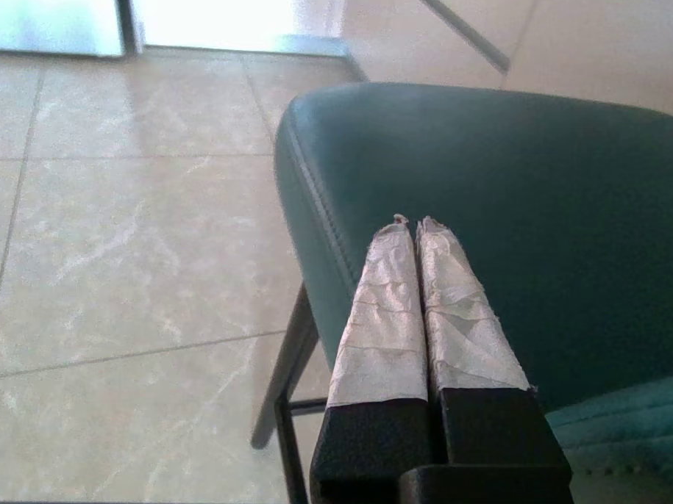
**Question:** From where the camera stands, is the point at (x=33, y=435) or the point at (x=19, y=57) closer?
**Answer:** The point at (x=33, y=435).

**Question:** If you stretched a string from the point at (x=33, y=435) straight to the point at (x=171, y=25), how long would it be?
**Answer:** Around 4.4ft.

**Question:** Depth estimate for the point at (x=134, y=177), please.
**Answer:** Around 3.9ft.

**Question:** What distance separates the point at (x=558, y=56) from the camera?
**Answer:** Around 2.6ft.

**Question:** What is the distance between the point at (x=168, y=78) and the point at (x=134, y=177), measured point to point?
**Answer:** Around 1.8ft.

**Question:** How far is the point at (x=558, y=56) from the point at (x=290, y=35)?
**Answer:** Around 3.8ft.

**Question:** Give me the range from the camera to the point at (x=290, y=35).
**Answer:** Around 5.7ft.

